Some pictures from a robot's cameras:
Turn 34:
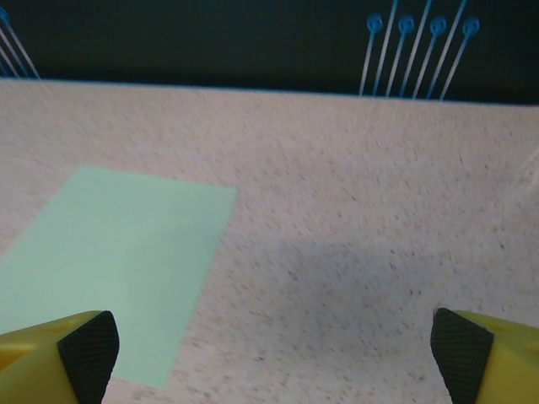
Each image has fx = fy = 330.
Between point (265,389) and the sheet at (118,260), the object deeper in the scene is the sheet at (118,260).
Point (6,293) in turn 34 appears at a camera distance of 27.6 cm.
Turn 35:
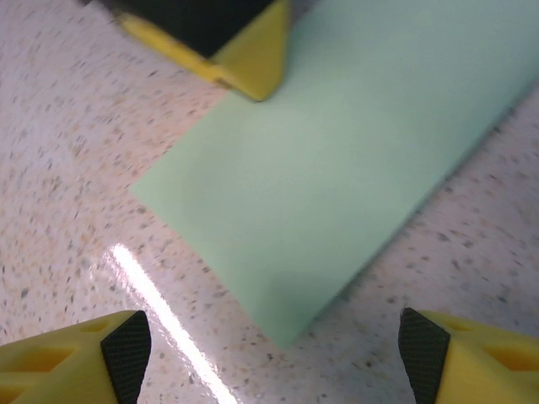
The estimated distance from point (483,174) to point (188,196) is 13.5 cm.
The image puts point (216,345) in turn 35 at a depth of 14.4 cm.
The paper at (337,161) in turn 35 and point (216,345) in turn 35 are 9.9 cm apart.
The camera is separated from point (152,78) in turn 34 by 50.4 cm.
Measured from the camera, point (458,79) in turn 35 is 15.4 cm away.
